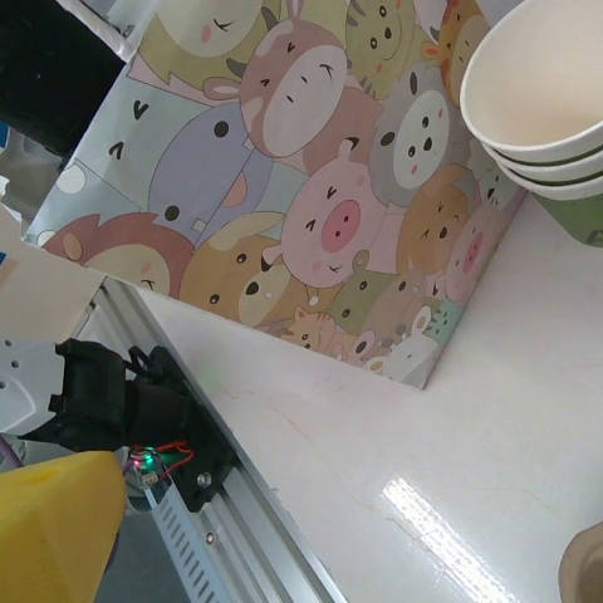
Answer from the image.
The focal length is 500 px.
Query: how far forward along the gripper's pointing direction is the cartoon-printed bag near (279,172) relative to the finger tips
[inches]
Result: 5.4 inches ahead.
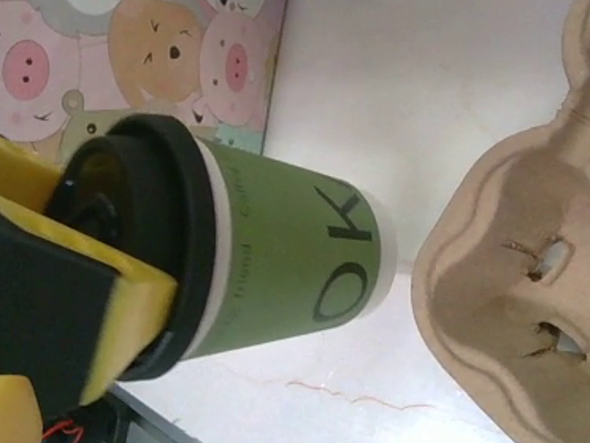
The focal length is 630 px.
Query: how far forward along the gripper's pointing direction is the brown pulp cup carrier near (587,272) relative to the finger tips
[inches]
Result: 5.4 inches ahead.
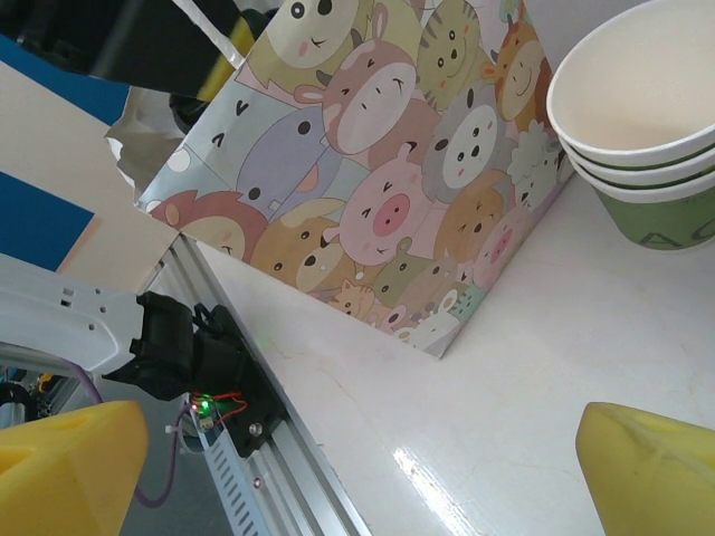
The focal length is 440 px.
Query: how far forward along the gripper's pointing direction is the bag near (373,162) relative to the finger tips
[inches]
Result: 5.9 inches ahead.
